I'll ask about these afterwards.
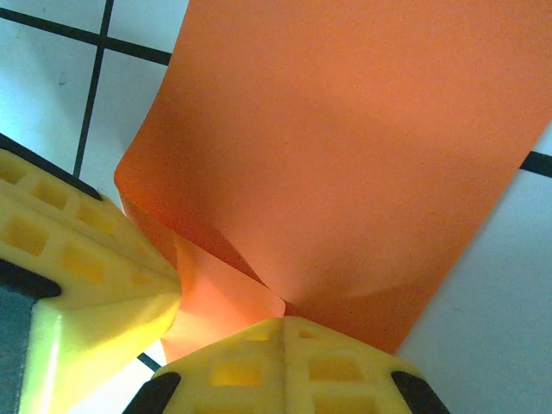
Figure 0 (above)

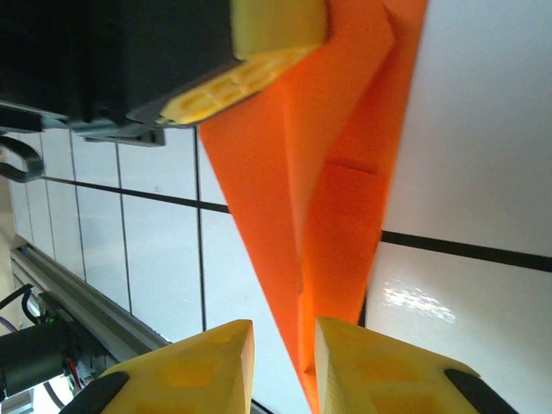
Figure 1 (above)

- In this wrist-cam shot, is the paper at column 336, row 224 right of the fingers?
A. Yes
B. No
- A. Yes
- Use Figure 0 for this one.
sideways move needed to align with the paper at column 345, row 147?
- right 1.5 cm
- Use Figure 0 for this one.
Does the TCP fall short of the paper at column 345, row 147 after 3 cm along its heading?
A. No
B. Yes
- A. No
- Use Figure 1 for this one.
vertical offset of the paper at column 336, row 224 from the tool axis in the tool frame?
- up 1.2 cm
